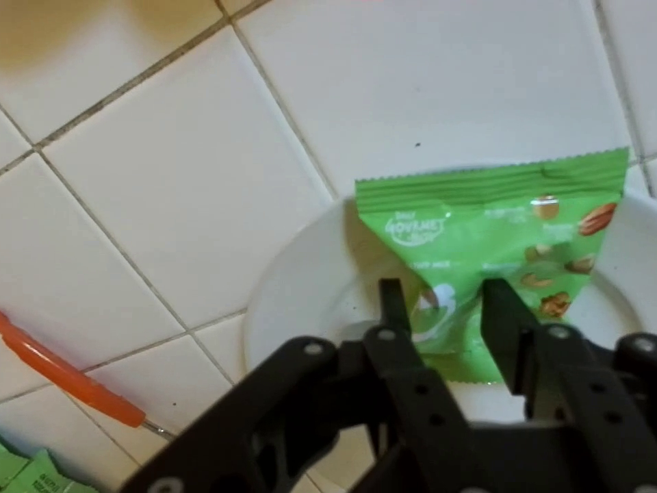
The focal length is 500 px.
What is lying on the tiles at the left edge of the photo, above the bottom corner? A pen-like tool with a metal tip
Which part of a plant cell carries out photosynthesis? The chloroplast
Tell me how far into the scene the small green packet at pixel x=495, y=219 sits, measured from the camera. 15.9 cm
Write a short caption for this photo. A robot gripper reaches for a green snack packet on a white plate.
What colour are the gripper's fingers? Black
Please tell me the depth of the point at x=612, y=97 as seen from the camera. 16.9 cm
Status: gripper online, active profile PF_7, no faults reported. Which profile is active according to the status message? PF_7
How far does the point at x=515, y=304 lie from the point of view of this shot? 14.2 cm
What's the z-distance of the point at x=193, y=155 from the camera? 21.5 cm
